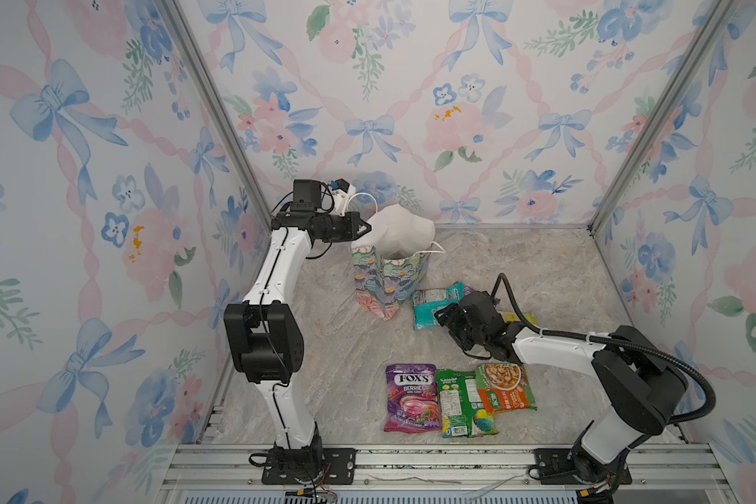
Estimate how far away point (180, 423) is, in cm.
78.2
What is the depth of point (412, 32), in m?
0.81
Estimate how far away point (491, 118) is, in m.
0.96
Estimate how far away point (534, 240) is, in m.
1.19
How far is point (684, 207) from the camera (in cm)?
85.1
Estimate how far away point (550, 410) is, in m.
0.83
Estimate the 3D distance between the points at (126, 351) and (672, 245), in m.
1.27
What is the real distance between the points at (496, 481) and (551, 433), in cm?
17.4
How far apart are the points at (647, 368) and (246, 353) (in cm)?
60.3
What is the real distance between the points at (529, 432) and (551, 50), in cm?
93.2
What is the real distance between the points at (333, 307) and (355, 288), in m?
0.12
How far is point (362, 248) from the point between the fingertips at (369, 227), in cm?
8.4
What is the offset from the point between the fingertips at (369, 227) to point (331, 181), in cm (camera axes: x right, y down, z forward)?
-7.9, -9.7, -9.1
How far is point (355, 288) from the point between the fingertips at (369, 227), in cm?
18.6
